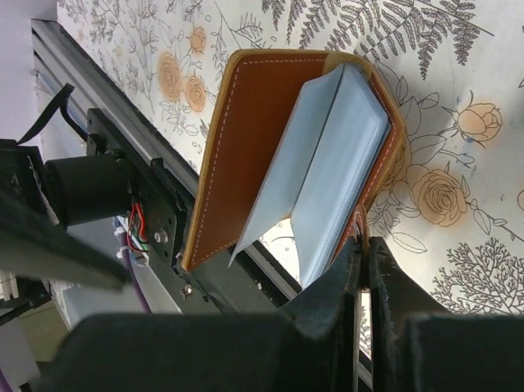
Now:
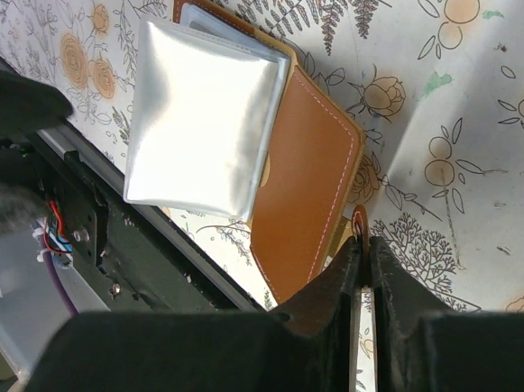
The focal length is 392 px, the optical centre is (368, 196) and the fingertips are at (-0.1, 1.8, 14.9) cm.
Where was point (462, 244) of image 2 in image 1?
out of view
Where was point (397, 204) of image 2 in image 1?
[485, 228]
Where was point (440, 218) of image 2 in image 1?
out of view
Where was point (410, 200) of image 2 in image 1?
[500, 225]
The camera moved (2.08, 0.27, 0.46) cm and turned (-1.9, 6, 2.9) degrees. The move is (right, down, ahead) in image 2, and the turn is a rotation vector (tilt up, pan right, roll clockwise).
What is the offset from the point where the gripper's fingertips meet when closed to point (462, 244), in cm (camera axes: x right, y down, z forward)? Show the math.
Match in image 1: out of view, so can't triangulate
Estimated depth ≈ 16.0 cm
Right of the camera = (x − centre x) × depth ÷ focal length = (462 − 368) × 16.0 ÷ 392 = 3.8 cm
Down from the camera = (y − centre y) × depth ÷ focal length = (244 − 196) × 16.0 ÷ 392 = 2.0 cm
Offset = (right, down, depth) − fingertips = (3.8, 2.0, 16.0) − (-0.1, 1.8, 14.9) = (3.9, 0.2, 1.1) cm
Is that point where the fingertips would close? maybe
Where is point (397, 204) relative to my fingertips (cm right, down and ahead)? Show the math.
Match in image 1: (485, 228)
Lens distortion: small
Corrected for the turn = (485, 228) rotated by (1.9, -6, -2.9) degrees = (442, 210)
Shift in x = 442 − 397 = 45 px
Pixels from centre = 442 − 368 = 74 px
Depth = (focal length × move right − pixels from centre × move ahead) ÷ shift = (392 × 2.08 − 74 × 0.46) ÷ 45 = (815.36 − 34.04) ÷ 45 = 781.32 ÷ 45 = 17.4 cm
Right of the camera = (x − centre x) × depth ÷ focal length = (397 − 368) × 17.4 ÷ 392 = 1.3 cm
Down from the camera = (y − centre y) × depth ÷ focal length = (204 − 196) × 17.4 ÷ 392 = 0.4 cm
Offset = (right, down, depth) − fingertips = (1.3, 0.4, 17.4) − (-0.1, 1.8, 14.9) = (1.4, -1.4, 2.5) cm
Is that point where the fingertips would close? no
